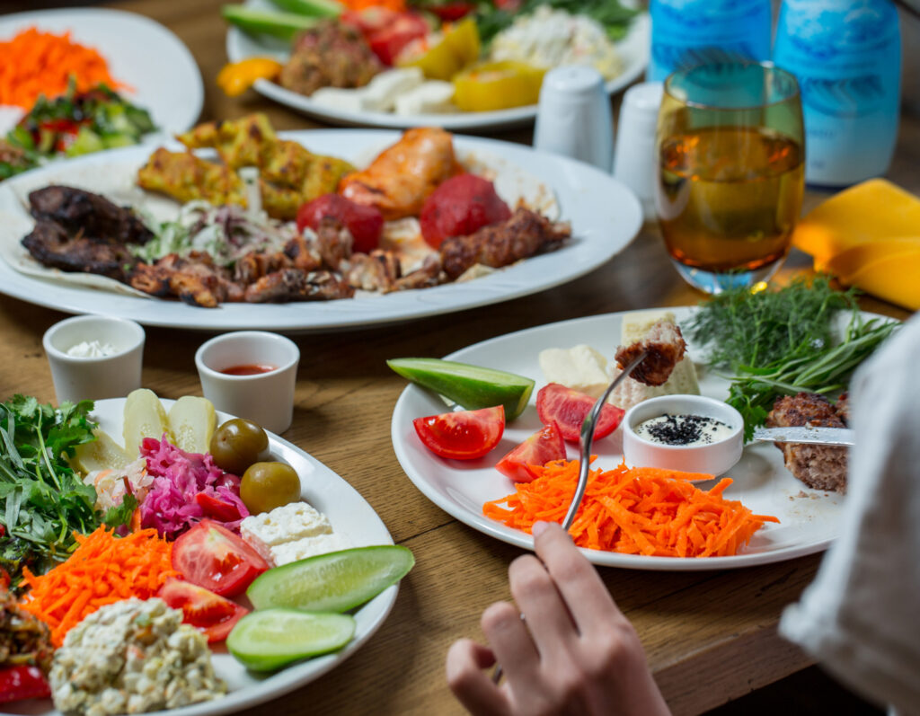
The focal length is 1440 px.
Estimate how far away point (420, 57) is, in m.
1.185
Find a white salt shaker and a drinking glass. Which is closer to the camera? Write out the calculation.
White salt shaker: at (640, 143), depth ~ 93.5 cm
Drinking glass: at (729, 172), depth ~ 77.5 cm
Comparison: 77.5 < 93.5
Closer to the camera: drinking glass
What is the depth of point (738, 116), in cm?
76.2
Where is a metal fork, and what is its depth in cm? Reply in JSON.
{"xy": [586, 458], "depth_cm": 59.3}
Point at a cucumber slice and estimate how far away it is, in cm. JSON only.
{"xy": [332, 579], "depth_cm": 56.1}
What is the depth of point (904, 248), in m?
0.804
